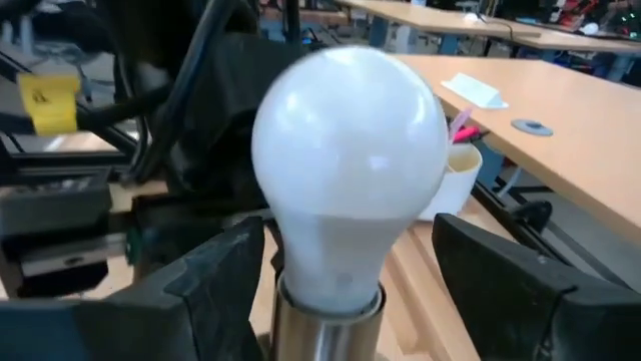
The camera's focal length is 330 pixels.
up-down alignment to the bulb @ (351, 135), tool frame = 1.6 in up
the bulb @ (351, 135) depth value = 2.8 in
